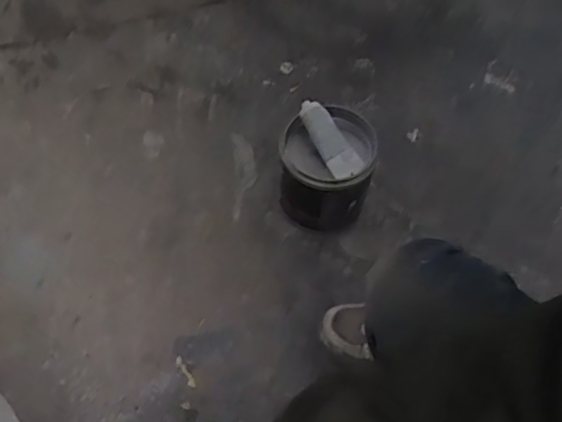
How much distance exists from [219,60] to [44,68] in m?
0.34

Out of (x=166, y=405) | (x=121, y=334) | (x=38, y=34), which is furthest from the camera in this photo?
(x=38, y=34)

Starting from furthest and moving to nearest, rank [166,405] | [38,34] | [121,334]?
1. [38,34]
2. [121,334]
3. [166,405]

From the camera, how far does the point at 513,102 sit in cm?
116.3

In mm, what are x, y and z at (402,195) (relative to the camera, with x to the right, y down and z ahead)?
(214, -27, 1053)

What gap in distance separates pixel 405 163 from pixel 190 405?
0.55m

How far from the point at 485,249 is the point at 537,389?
76.4cm

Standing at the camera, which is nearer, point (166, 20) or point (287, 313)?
point (287, 313)

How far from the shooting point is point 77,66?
124.0 centimetres

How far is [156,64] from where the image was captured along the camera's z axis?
1.18 m

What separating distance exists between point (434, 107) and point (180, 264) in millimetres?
598

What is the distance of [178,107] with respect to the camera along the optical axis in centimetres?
112.3

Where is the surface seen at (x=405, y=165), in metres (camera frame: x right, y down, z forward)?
(0.224, -0.082, 1.079)

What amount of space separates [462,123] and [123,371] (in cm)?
74.8

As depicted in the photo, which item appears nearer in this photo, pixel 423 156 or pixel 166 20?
pixel 423 156

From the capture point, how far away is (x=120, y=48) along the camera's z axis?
124.7cm

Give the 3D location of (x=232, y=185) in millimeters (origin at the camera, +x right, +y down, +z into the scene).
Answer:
(-87, -47, 1075)

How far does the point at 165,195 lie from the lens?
38.78 inches

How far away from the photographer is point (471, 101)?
114.7 centimetres

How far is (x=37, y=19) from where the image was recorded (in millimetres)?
1244

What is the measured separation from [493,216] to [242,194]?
17.41 inches

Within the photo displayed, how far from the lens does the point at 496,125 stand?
1137 millimetres

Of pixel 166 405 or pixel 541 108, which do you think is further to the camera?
pixel 541 108
